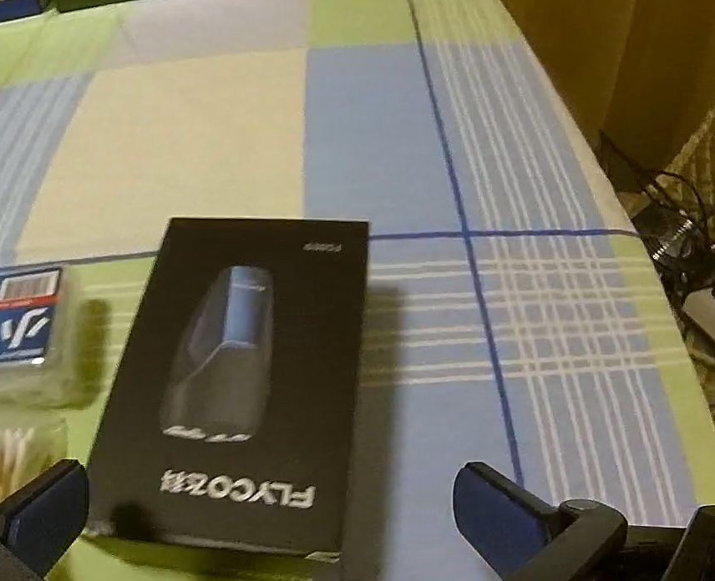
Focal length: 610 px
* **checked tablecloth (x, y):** (238,109)
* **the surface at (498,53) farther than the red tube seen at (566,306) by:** no red tube in view
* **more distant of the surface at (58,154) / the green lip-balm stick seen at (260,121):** no green lip-balm stick in view
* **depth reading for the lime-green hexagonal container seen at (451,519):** not in frame
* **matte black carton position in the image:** (256,385)
